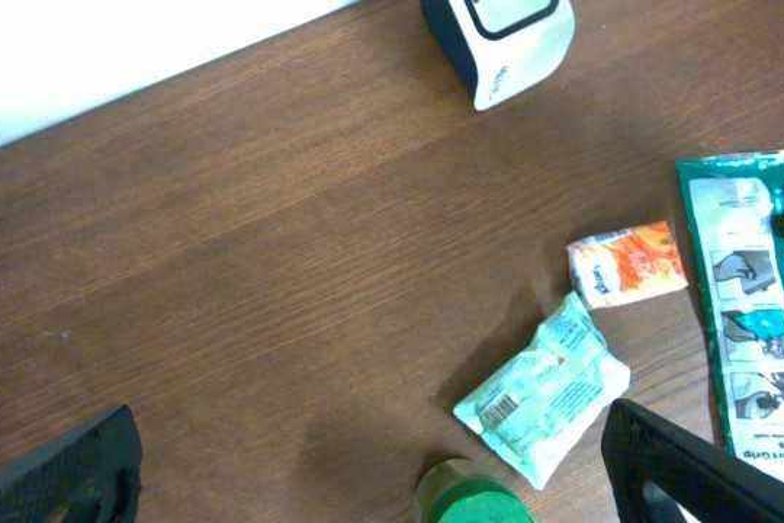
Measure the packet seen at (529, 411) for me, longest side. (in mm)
About 111 mm
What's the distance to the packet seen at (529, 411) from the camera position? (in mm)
About 340 mm
